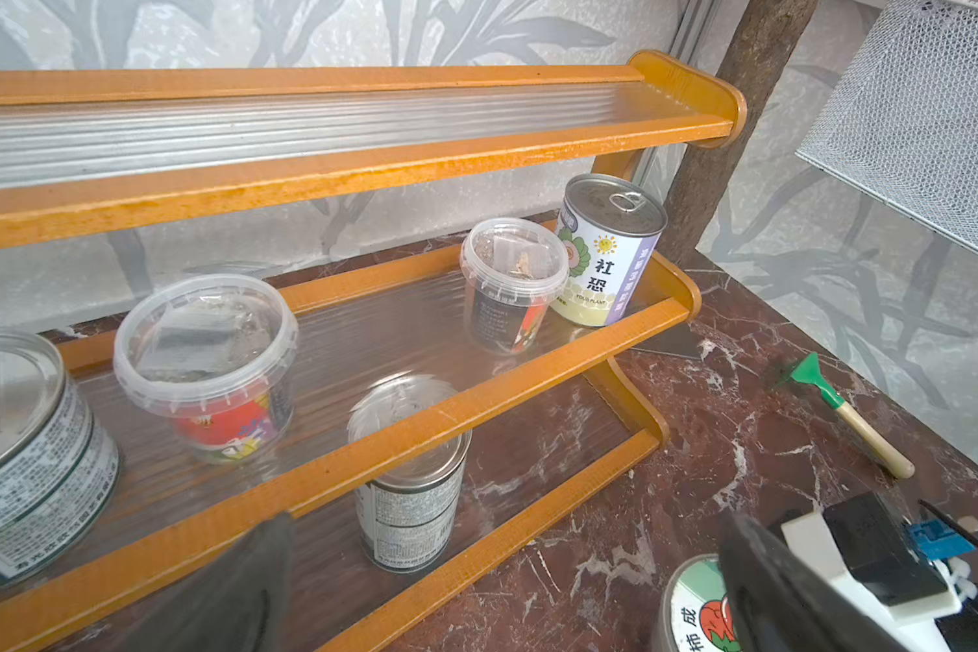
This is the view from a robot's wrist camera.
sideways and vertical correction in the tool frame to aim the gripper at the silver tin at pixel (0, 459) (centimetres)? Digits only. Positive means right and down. (-17.1, 2.6)
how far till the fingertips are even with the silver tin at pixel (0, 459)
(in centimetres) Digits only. 4.7
